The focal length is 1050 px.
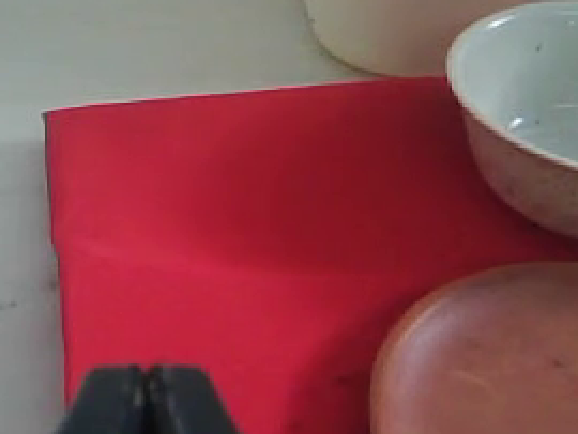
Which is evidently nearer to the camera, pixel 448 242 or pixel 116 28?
pixel 448 242

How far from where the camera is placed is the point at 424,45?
1.626ft

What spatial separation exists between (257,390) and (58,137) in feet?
0.53

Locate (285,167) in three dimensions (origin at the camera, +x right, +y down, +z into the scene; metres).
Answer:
(-0.001, -0.020, 0.431)

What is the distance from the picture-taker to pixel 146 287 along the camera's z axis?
37.0 centimetres

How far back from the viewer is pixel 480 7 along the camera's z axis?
483 mm

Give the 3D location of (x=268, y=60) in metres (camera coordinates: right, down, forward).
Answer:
(-0.010, -0.076, 0.515)

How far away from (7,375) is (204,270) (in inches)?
3.14

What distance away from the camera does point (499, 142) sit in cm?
37.9

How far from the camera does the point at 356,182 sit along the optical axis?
0.43 m

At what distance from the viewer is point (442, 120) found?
0.46 metres

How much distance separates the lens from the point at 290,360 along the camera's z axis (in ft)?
1.14

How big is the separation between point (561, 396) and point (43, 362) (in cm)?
16.4

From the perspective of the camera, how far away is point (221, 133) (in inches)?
17.52

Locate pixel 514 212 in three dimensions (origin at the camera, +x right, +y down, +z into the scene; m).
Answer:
(0.084, -0.002, 0.416)

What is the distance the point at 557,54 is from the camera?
0.45 metres

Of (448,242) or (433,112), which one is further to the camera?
(433,112)

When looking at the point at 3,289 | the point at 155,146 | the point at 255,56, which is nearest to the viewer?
the point at 3,289

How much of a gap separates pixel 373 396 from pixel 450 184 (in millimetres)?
130

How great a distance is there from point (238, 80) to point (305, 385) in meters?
0.20

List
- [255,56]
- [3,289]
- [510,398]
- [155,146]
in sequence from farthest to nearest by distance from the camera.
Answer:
1. [255,56]
2. [155,146]
3. [3,289]
4. [510,398]

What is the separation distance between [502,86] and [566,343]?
12.9cm

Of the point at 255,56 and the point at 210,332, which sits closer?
the point at 210,332
